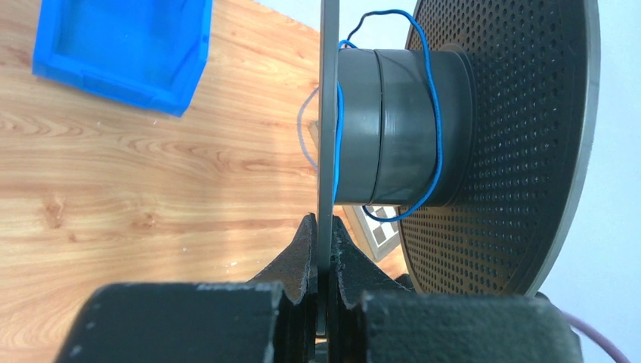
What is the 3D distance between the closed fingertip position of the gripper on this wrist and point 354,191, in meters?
0.02

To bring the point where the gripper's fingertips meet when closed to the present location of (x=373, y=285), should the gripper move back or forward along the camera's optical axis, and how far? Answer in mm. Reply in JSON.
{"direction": "back", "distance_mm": 73}

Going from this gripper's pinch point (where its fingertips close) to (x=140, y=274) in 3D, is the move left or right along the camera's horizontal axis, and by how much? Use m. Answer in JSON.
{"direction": "left", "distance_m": 0.214}

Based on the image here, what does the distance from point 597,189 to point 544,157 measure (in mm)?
767

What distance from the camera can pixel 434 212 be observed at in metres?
0.17

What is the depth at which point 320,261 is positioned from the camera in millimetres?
92

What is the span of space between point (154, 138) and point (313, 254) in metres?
0.41

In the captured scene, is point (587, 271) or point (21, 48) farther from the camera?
point (587, 271)

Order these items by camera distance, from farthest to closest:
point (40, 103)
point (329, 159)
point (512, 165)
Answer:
1. point (40, 103)
2. point (512, 165)
3. point (329, 159)

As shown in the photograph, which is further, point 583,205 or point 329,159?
point 583,205

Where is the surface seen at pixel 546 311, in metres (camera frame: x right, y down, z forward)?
(0.023, 0.013, 0.034)

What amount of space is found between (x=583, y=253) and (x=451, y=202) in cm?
73.7

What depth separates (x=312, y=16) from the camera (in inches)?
27.38

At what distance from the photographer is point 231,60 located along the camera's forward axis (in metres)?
0.55

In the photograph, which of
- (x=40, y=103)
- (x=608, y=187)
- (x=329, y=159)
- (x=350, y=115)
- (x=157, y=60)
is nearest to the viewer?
(x=329, y=159)

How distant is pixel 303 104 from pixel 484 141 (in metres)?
0.53

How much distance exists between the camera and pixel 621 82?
2.155 feet

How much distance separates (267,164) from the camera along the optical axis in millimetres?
540

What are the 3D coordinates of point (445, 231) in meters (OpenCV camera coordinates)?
(0.057, 0.023, 0.157)

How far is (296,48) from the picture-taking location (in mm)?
672

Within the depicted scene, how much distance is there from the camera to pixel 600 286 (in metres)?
0.67

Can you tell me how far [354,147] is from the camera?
0.463 ft

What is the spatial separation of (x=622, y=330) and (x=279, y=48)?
2.863ft

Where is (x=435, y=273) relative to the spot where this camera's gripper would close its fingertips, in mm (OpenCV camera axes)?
(57, 28, 16)

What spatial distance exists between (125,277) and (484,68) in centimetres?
40.3

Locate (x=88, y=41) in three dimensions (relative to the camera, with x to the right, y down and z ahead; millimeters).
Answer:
(-300, -181, 409)

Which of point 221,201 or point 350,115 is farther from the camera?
point 221,201
